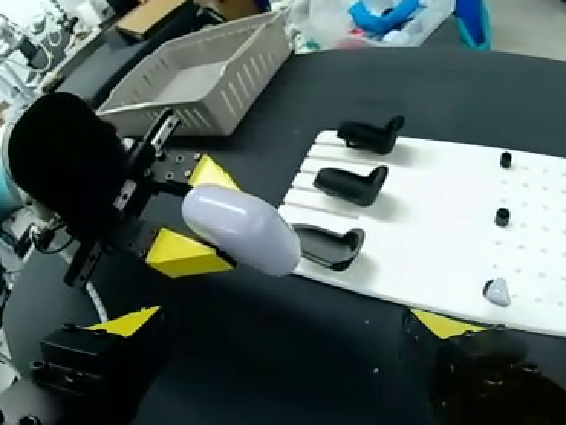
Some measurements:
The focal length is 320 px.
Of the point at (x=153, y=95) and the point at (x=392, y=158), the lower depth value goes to the point at (x=392, y=158).
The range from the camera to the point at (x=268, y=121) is 42.0 centimetres.
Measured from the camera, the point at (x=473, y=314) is 19.1 centimetres away.
